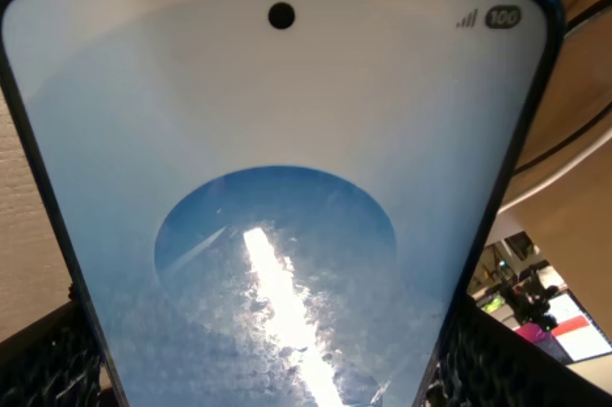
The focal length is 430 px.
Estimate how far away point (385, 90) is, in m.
0.06
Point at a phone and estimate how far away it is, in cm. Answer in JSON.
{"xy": [271, 117], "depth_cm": 6.4}
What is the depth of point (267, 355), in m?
0.09
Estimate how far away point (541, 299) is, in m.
2.04
